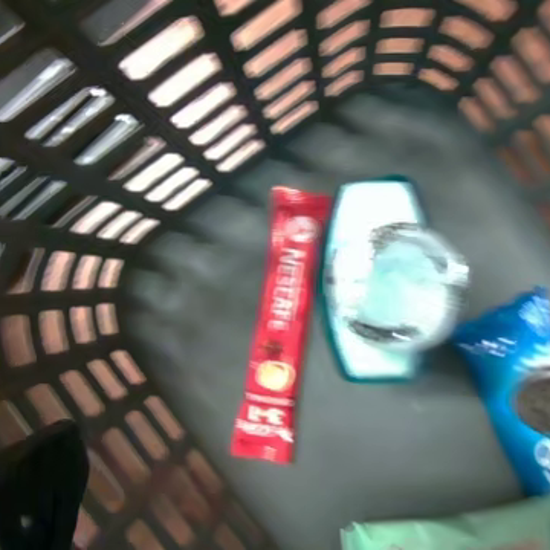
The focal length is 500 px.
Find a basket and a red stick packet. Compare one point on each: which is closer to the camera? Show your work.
Basket: at (12, 229), depth ~ 18.2 cm
Red stick packet: at (281, 324), depth ~ 28.3 cm
Comparison: 18.2 < 28.3
Answer: basket
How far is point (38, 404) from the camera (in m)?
0.197
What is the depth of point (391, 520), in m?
0.289
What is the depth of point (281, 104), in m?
0.238
